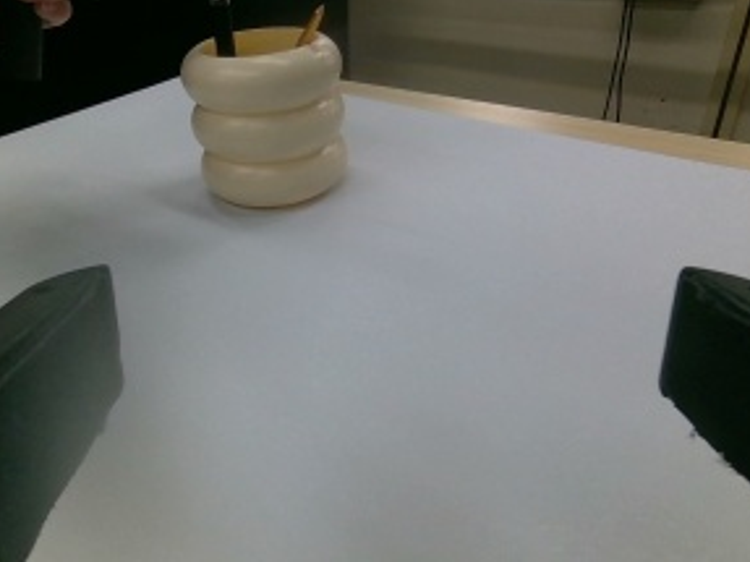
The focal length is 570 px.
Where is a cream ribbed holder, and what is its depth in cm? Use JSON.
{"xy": [267, 111], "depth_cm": 33.6}
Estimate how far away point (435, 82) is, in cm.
164.3
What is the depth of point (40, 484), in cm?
6.8
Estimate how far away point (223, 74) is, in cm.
32.8
